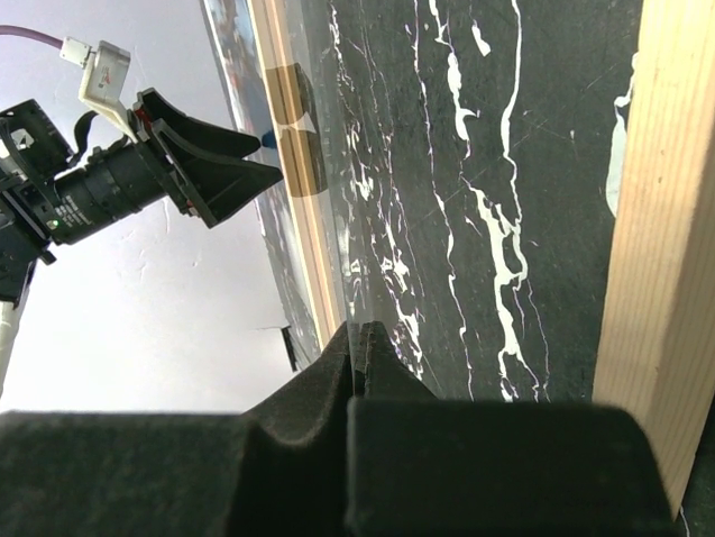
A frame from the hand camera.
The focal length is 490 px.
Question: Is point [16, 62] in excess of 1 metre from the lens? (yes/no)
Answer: No.

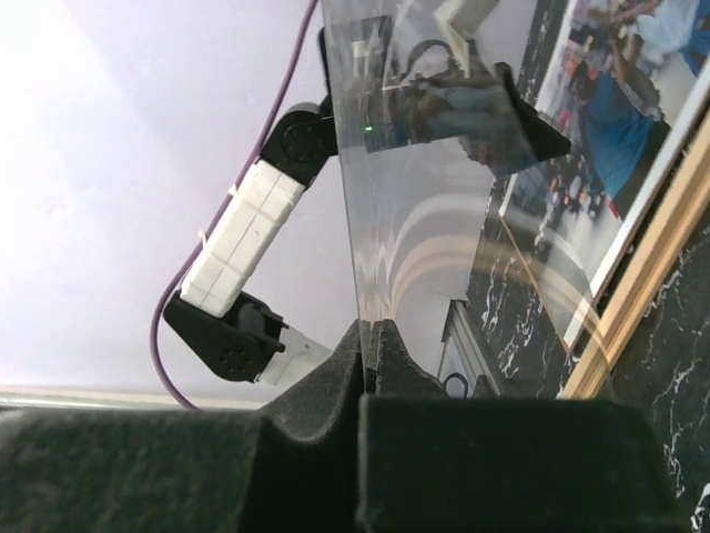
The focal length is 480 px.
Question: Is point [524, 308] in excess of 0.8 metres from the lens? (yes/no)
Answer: No.

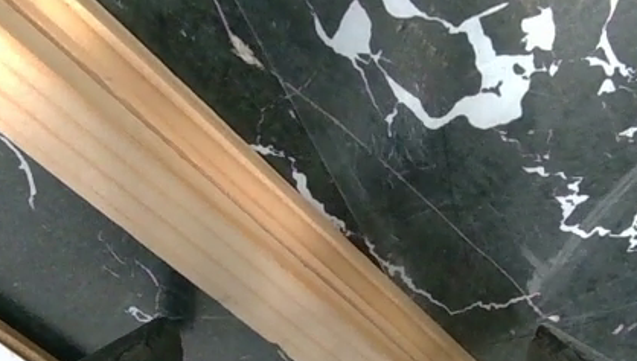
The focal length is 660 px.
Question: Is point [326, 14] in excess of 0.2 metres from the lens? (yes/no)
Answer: No.

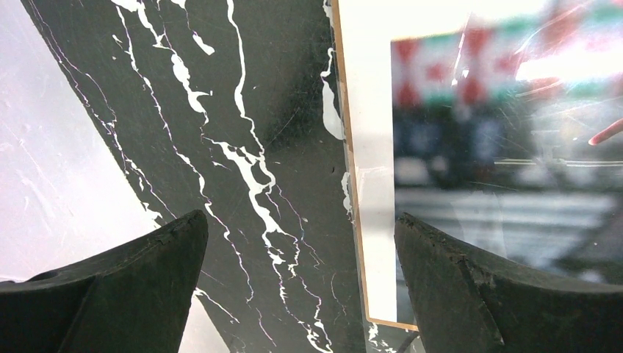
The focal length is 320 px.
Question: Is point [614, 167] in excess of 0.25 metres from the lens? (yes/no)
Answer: No.

